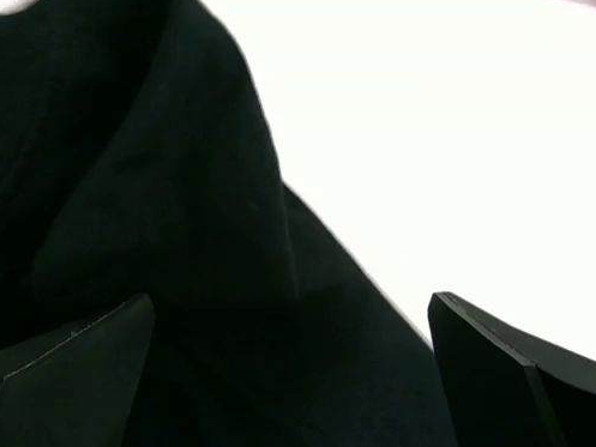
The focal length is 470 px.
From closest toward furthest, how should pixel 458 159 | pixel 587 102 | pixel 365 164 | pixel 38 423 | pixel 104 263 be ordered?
pixel 38 423 → pixel 104 263 → pixel 365 164 → pixel 458 159 → pixel 587 102

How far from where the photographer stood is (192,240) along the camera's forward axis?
5.62 inches

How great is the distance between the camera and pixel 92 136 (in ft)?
0.458

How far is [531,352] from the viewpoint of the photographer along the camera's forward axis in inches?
3.52

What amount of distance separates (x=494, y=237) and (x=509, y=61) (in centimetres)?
9.6

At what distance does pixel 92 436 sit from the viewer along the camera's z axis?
109 millimetres

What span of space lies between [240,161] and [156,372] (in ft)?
0.234

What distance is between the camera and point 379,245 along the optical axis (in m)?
0.195

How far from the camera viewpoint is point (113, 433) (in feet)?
0.396

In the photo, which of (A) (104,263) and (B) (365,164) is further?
(B) (365,164)

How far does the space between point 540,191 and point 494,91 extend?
0.062 meters

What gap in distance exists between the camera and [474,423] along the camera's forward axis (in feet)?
0.356

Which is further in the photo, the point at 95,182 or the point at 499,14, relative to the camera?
the point at 499,14

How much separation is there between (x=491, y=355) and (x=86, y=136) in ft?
0.404

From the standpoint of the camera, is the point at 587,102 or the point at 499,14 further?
the point at 587,102

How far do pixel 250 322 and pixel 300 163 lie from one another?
62 mm

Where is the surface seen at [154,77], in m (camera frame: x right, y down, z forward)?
(-0.042, -0.043, 0.140)

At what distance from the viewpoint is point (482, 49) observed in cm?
24.0

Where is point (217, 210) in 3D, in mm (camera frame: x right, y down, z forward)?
(-25, -4, 145)

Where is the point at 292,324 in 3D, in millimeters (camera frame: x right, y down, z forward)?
(-2, 35, 163)

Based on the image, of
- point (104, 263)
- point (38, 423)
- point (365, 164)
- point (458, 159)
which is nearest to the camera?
point (38, 423)

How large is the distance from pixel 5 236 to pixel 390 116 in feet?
0.490

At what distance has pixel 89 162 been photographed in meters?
0.139
